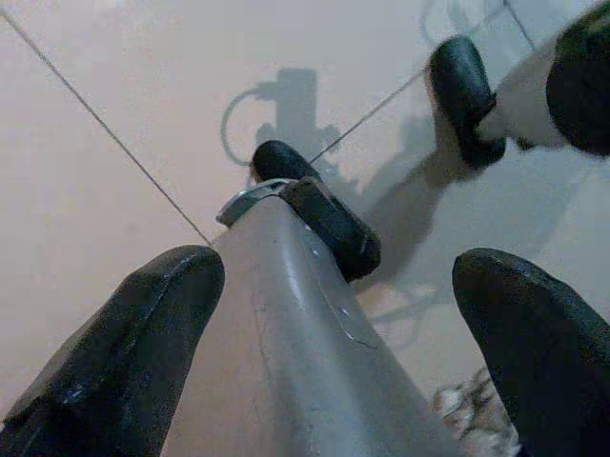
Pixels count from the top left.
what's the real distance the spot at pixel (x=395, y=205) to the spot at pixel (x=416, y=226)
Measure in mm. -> 52 mm
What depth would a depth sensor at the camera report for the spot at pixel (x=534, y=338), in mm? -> 75 mm
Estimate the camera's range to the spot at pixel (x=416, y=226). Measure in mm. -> 626 mm
